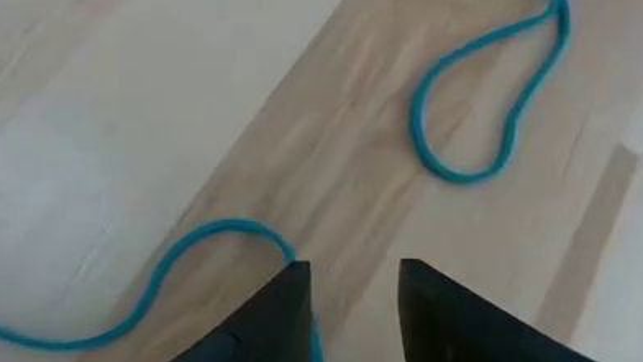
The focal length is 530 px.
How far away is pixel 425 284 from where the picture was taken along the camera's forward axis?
93 mm

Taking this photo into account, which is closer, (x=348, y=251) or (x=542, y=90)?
(x=348, y=251)

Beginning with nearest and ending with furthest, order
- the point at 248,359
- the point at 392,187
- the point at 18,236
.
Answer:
the point at 248,359 → the point at 18,236 → the point at 392,187

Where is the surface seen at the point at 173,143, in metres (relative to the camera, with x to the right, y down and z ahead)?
(-0.036, -0.009, 0.128)

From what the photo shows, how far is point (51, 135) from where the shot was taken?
0.397 feet

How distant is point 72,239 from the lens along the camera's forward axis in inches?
4.61

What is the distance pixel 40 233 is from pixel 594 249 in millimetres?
144

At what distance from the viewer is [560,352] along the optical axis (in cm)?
6.8

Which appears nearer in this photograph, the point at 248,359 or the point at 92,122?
the point at 248,359

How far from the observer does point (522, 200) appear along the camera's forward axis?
0.486 feet

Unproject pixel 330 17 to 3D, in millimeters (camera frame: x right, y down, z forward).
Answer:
(2, -45, 146)

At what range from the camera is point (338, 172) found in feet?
0.448

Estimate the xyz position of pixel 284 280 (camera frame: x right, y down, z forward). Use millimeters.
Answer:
(-7, 18, 94)

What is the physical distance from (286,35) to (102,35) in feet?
0.151

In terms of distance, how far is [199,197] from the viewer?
126 millimetres

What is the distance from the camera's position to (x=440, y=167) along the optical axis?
14.2 centimetres

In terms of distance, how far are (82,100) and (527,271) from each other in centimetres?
12.1

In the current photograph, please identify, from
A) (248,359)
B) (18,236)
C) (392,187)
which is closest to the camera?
(248,359)

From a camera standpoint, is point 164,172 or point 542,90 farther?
point 542,90

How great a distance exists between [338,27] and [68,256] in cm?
9.0

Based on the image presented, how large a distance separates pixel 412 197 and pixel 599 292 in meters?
0.060

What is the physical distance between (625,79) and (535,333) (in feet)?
0.411

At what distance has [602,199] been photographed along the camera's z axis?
15.5 centimetres
